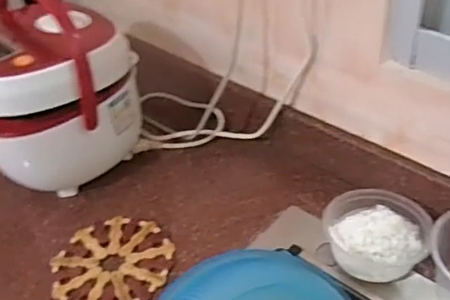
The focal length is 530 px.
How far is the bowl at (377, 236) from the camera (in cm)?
68.4
